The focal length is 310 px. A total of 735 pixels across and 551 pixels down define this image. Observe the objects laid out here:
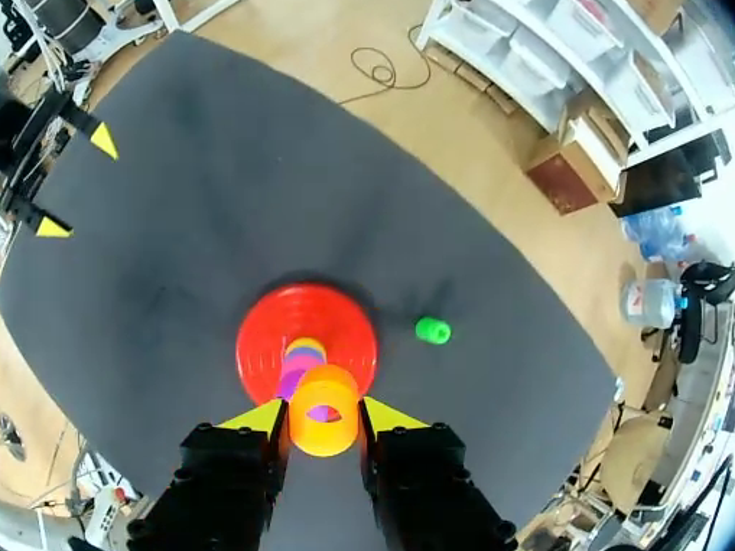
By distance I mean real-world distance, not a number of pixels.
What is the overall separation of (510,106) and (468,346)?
1466mm

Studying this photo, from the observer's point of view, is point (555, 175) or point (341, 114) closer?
point (341, 114)

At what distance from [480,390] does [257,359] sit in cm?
30.5

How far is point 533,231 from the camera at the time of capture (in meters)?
1.290

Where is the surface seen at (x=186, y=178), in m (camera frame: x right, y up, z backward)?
(-0.240, 0.137, -0.347)

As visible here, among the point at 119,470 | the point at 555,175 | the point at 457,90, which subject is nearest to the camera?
the point at 119,470

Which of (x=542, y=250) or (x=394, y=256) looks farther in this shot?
(x=542, y=250)

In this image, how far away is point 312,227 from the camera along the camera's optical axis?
37.1 cm

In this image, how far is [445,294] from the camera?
0.393m

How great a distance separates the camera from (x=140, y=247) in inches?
13.03

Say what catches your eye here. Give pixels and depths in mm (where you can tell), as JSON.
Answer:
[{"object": "orange cylinder", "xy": [324, 410]}, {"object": "green cylinder", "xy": [433, 331], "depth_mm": 345}]

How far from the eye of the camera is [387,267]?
0.383 m

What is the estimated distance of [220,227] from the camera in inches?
13.85

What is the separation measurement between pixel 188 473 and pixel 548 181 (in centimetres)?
155.3

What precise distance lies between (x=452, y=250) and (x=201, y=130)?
389 millimetres

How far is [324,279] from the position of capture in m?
0.369

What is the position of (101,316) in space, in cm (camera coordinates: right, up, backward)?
(-37.9, -5.4, -31.3)

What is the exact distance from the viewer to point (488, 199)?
1.261 meters
